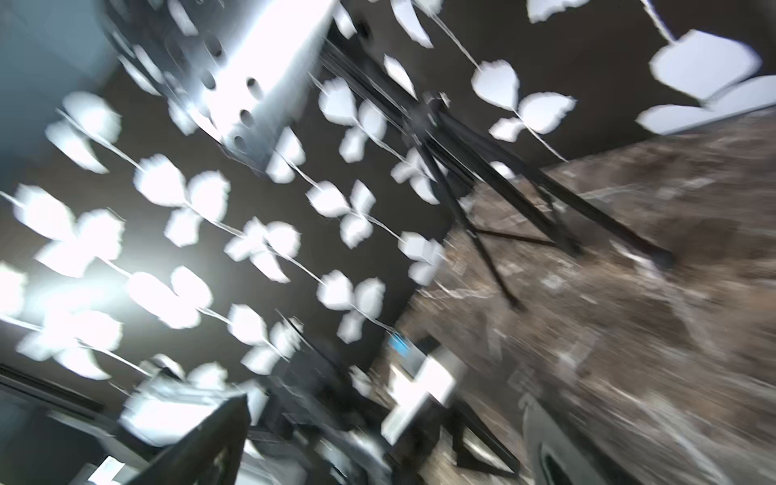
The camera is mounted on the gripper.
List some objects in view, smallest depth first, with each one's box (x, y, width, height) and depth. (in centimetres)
- white leaf garland: [472, 60, 47, 50], 50.0 cm
- white leaf garland: [391, 0, 42, 48], 50.2 cm
- white leaf garland: [44, 120, 64, 54], 59.7 cm
- white leaf garland: [63, 91, 58, 52], 61.3 cm
- white leaf garland: [133, 154, 54, 53], 65.9 cm
- white leaf garland: [307, 181, 43, 36], 76.6 cm
- white leaf garland: [316, 270, 37, 40], 79.0 cm

